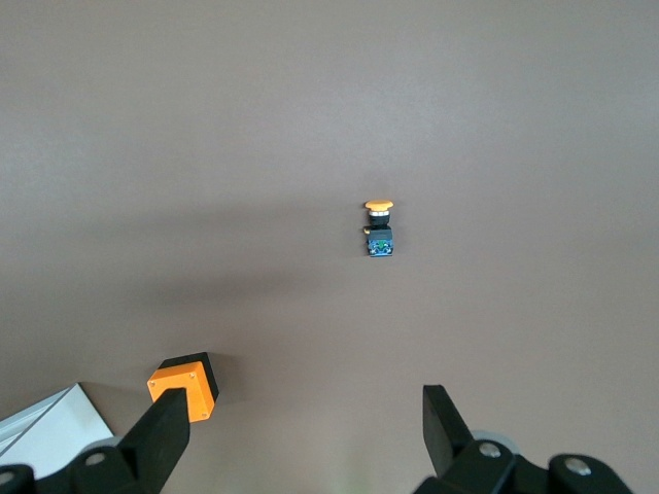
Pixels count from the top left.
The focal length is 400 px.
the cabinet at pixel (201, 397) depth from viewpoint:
22.3 inches
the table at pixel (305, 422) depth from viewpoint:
25.5 inches
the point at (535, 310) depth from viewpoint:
24.3 inches
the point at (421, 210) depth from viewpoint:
22.8 inches
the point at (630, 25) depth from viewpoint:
21.0 inches
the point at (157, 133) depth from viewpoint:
21.5 inches
